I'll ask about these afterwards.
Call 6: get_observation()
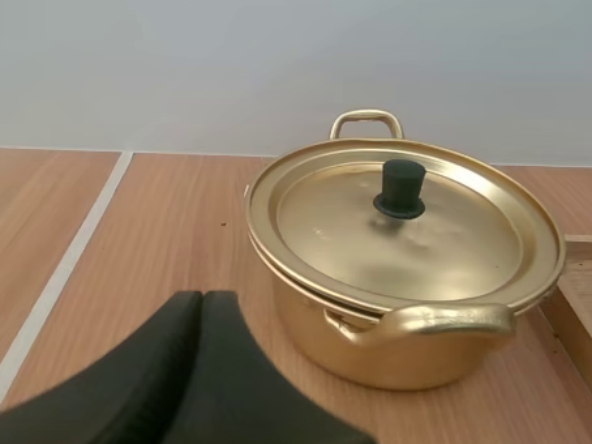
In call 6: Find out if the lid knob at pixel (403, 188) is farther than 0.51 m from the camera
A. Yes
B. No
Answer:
B.
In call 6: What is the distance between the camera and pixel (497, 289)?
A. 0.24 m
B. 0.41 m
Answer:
A.
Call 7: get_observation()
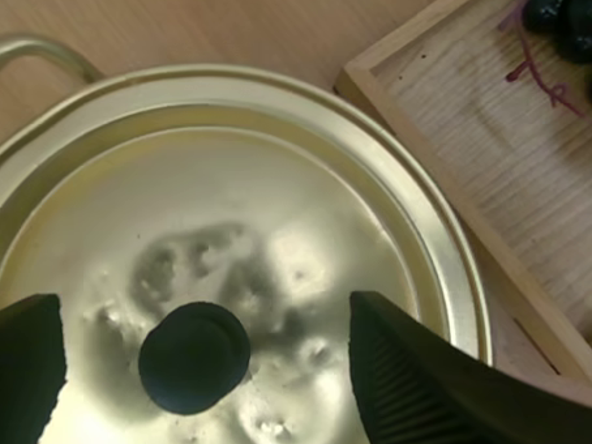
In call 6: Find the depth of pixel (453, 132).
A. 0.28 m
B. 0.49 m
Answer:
B.
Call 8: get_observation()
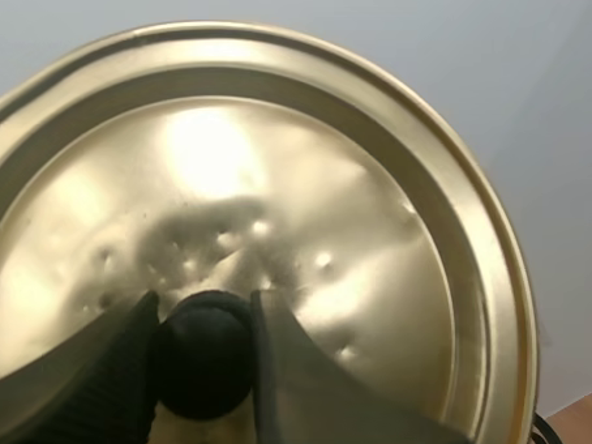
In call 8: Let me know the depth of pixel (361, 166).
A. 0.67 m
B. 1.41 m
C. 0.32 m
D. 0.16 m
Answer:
D.
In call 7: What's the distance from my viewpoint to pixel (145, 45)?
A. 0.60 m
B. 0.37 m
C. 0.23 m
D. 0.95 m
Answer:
C.
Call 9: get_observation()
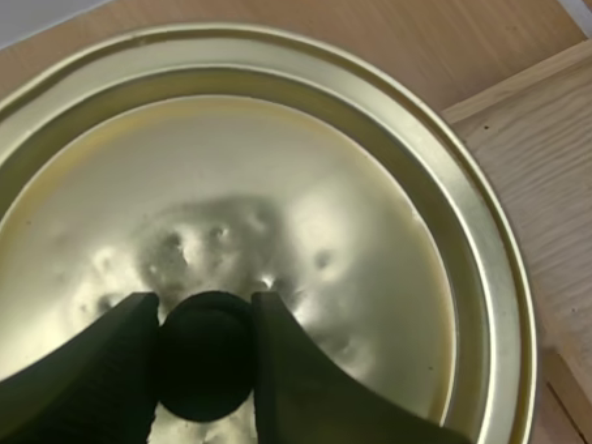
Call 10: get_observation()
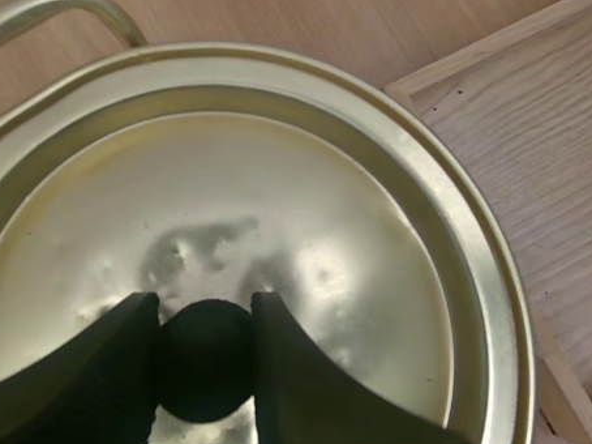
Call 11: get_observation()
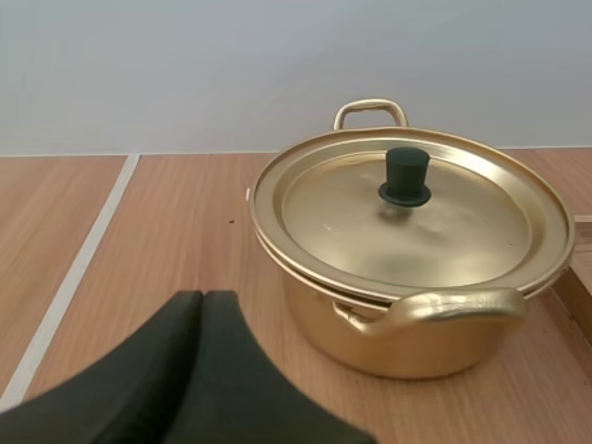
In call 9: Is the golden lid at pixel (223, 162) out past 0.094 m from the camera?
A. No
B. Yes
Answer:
B.
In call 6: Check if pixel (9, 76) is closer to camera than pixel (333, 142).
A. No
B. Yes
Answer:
A.
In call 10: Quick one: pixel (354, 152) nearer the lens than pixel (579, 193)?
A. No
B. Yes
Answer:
B.
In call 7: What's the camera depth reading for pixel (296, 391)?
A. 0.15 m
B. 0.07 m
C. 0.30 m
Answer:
A.
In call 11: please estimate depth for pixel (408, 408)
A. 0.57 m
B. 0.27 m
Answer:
B.
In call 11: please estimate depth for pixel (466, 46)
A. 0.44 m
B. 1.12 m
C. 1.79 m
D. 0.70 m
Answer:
A.
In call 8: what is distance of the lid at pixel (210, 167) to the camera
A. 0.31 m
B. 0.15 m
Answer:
B.
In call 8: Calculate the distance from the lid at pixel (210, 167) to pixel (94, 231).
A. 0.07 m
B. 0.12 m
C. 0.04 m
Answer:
C.
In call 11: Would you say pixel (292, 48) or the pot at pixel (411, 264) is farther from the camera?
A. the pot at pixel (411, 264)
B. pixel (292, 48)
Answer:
B.
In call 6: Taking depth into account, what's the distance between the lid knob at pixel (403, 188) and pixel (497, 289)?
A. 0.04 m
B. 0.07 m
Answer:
B.
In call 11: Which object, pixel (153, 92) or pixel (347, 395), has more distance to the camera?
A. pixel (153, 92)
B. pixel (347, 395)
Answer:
A.
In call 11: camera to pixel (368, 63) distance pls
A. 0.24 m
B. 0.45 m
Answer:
B.
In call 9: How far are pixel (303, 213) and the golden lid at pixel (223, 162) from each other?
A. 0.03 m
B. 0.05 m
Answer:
A.
